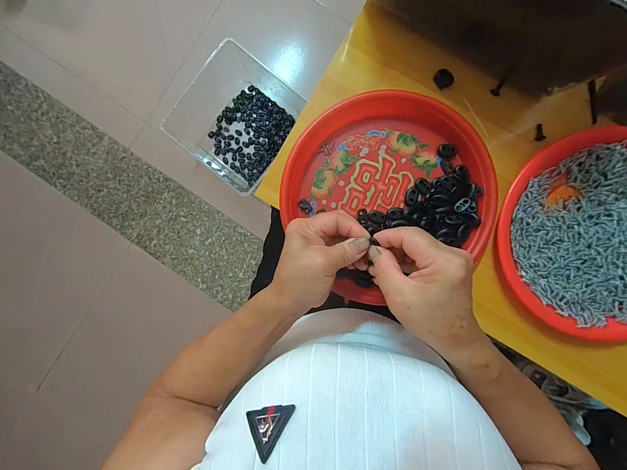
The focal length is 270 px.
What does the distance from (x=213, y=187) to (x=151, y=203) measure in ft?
0.68

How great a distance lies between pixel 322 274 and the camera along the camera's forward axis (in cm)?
23.0

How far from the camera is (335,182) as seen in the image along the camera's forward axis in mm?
329

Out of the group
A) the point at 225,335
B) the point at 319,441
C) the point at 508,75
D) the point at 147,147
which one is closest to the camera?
the point at 319,441

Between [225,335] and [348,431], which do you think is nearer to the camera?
[348,431]

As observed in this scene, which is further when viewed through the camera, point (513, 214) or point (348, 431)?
point (513, 214)

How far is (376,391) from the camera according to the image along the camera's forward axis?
0.683ft

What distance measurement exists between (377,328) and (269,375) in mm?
166

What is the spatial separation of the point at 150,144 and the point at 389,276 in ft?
3.04

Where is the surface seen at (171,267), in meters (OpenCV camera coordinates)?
(-0.468, 0.106, 0.879)

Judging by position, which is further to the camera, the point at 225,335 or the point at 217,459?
the point at 225,335

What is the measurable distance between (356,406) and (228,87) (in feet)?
2.97

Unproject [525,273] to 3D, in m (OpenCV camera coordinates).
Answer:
(0.247, 0.044, 0.311)

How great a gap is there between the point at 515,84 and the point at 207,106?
802 mm

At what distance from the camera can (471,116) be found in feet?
1.05

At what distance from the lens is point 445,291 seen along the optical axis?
192 mm

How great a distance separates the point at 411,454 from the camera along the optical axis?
0.18 meters

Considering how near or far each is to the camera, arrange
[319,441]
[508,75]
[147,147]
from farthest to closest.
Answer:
[147,147] > [508,75] > [319,441]

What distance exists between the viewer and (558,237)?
308mm

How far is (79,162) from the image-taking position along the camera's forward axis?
897 mm

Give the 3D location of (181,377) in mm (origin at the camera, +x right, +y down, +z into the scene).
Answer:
(-138, 149, 280)

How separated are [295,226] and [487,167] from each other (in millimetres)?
225

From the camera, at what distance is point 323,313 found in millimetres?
369
